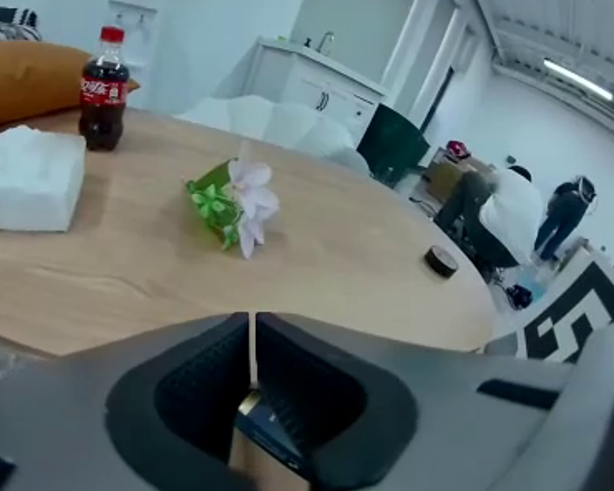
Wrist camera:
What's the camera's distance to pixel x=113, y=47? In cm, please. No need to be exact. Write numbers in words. Seventeen centimetres
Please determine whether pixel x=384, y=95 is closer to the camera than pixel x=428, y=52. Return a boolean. True
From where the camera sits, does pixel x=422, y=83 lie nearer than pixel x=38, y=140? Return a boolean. False
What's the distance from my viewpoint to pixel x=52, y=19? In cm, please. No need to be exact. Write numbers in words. Fifty-two centimetres
